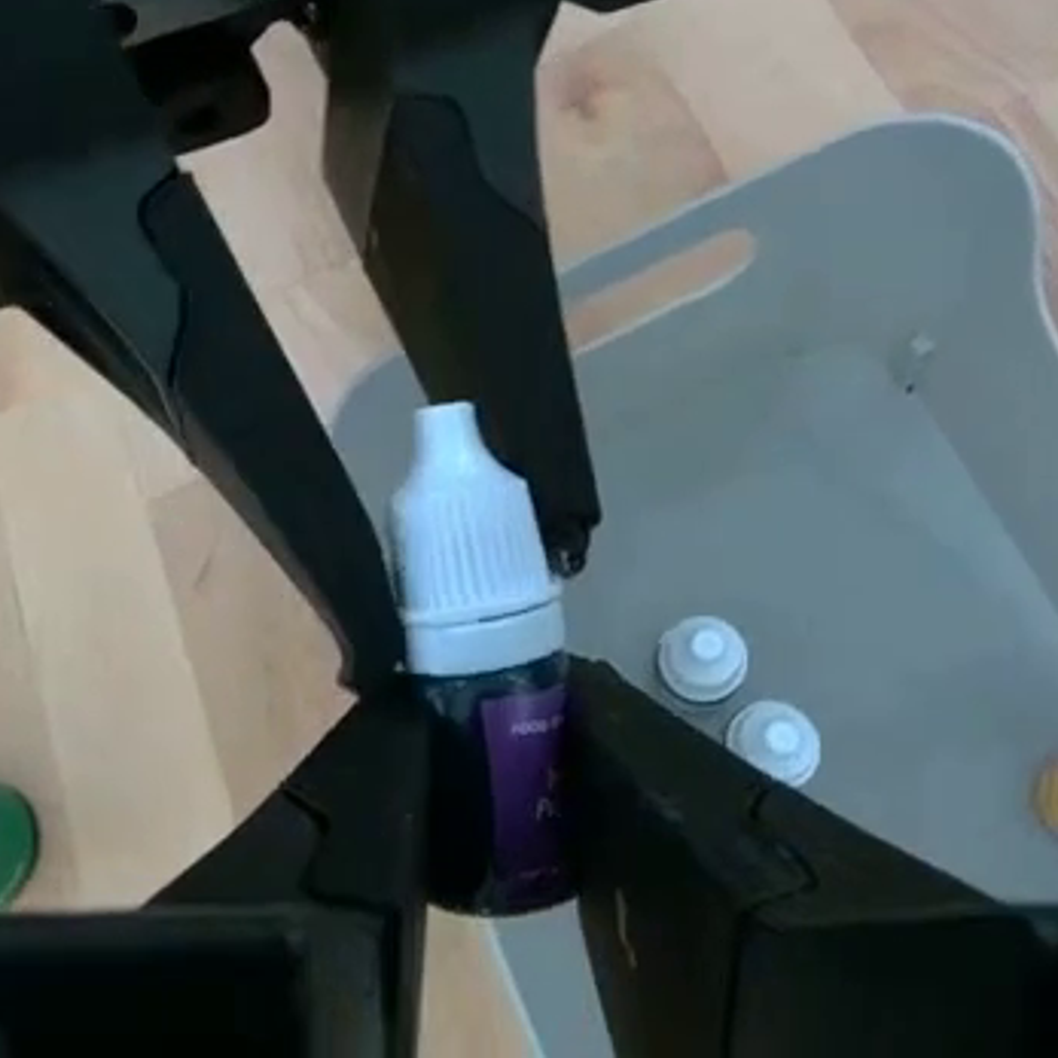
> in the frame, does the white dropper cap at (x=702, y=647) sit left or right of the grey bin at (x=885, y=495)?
left
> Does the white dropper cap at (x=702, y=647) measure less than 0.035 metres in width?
yes
